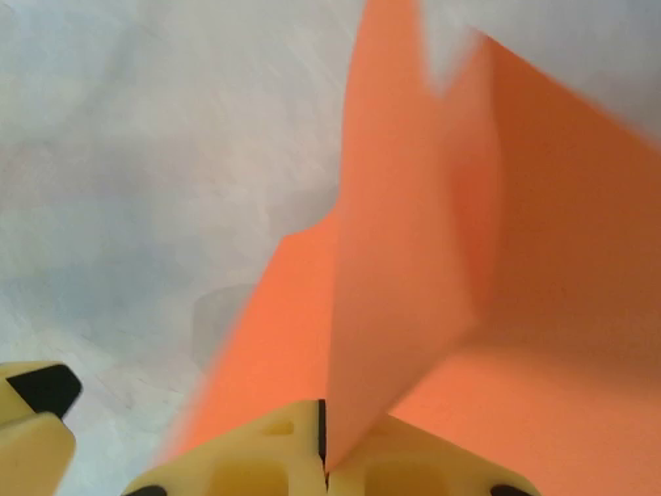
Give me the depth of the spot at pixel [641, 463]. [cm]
10.6 cm
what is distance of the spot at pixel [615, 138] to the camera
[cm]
10.1 cm
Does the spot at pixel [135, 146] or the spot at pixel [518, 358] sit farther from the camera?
the spot at pixel [135, 146]
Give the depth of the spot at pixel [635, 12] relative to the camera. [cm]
9.6 cm
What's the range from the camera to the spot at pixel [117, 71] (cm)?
21.0 cm
